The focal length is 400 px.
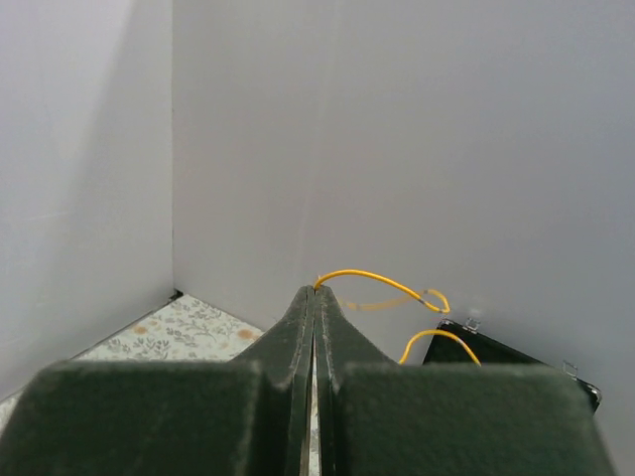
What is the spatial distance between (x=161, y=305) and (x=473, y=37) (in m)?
1.015

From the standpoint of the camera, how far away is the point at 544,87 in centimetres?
63.8

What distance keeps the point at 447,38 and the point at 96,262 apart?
0.857m

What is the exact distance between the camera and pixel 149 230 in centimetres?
101.4

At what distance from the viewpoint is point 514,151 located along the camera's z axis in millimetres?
685

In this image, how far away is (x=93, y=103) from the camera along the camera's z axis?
770 millimetres

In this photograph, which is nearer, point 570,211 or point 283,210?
point 570,211

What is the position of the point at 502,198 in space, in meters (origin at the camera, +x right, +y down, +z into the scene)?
(0.336, -0.071, 0.716)

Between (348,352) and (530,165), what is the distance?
0.715 metres

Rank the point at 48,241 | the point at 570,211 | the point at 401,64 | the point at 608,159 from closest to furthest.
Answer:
the point at 608,159, the point at 570,211, the point at 401,64, the point at 48,241

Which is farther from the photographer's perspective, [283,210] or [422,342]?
[283,210]

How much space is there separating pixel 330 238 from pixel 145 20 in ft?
1.948

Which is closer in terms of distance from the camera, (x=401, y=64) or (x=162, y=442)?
(x=162, y=442)

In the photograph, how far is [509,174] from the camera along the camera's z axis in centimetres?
69.9

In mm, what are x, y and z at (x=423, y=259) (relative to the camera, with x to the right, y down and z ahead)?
(218, 44, 812)

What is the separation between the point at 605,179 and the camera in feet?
2.087

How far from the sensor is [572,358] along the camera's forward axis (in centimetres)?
73.8

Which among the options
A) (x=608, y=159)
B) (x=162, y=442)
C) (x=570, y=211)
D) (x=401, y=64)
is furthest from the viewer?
(x=401, y=64)

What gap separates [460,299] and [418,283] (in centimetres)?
8.8

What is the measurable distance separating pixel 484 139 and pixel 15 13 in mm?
788

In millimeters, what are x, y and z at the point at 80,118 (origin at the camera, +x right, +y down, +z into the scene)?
(-454, -229, 755)

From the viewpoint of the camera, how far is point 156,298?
1.122 meters

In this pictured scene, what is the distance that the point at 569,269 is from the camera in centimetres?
69.8
